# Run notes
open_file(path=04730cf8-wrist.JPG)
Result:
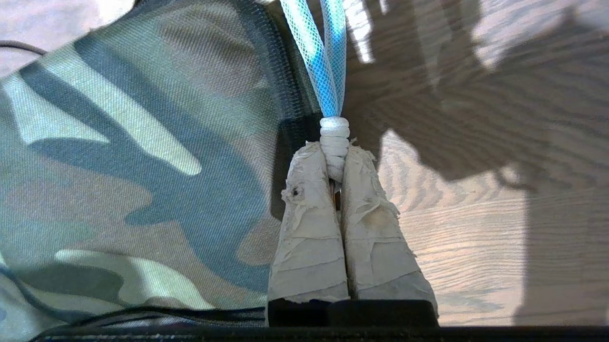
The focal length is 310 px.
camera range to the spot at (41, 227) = 0.18 m
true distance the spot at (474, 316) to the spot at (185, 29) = 0.49 m
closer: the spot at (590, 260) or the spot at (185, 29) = the spot at (185, 29)
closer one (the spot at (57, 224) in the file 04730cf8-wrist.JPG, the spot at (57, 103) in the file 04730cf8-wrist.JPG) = the spot at (57, 103) in the file 04730cf8-wrist.JPG
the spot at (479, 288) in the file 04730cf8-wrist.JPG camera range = 0.40 m
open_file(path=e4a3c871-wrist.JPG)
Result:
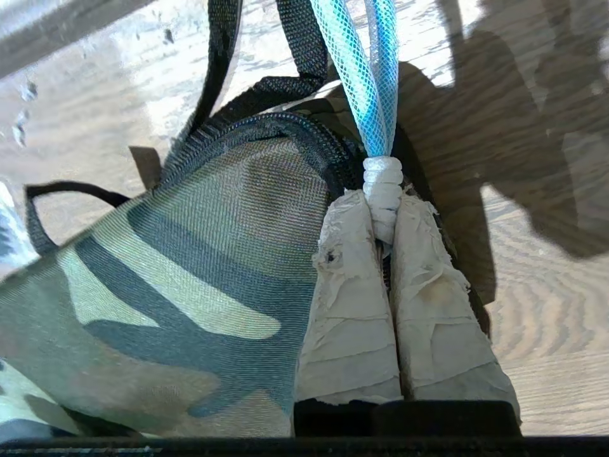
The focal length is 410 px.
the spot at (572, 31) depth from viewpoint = 0.23 m
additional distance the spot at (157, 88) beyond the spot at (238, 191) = 0.18 m
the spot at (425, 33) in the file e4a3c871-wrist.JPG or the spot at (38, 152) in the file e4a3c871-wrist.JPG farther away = the spot at (38, 152) in the file e4a3c871-wrist.JPG
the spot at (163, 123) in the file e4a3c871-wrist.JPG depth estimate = 0.34 m
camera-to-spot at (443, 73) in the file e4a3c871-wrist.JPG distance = 0.27 m
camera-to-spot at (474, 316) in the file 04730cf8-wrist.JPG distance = 0.42 m
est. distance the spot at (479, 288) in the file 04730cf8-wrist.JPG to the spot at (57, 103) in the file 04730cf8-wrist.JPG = 0.46 m
